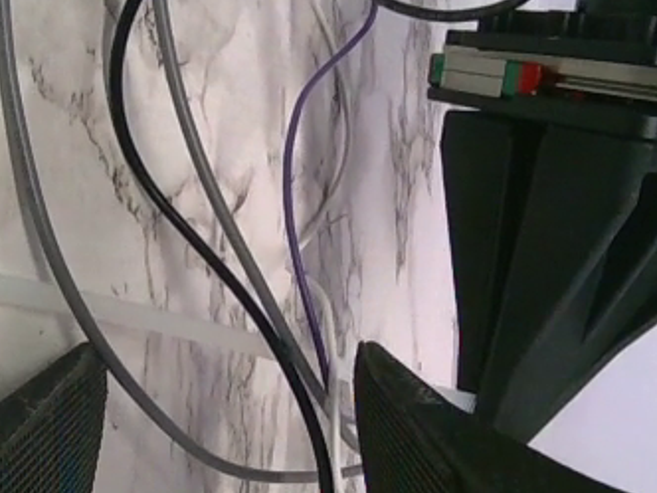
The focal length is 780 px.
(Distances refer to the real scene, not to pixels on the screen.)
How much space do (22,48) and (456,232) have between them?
4.06 inches

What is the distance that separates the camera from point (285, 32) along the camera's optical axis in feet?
0.735

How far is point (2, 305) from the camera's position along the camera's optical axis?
0.128m

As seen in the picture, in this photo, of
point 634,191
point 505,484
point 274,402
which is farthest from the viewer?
point 274,402

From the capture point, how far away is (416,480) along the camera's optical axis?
10.3cm

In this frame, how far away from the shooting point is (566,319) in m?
0.174

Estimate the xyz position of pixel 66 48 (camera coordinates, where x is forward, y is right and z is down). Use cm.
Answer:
(14.1, -4.9, -3.7)

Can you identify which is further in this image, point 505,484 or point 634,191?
point 634,191

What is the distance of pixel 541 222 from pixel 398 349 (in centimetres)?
17.1

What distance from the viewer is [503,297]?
0.176m

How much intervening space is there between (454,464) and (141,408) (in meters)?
0.094

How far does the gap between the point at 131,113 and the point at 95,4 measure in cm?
2.3

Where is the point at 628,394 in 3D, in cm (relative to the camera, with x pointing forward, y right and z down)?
(63.7, 23.5, 11.8)

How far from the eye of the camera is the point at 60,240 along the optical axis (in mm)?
141

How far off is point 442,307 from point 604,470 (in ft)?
1.104

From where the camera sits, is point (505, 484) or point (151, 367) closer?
point (505, 484)

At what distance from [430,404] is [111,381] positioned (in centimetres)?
7.3

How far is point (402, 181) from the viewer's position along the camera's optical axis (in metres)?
0.325

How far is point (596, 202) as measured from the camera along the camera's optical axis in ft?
0.511

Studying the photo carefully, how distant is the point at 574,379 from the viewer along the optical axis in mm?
186

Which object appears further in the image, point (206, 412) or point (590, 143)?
point (206, 412)

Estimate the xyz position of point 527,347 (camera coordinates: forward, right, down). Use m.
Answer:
(0.172, 0.042, 0.022)

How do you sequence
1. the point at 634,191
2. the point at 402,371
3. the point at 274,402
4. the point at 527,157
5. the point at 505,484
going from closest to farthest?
the point at 505,484 → the point at 402,371 → the point at 634,191 → the point at 527,157 → the point at 274,402
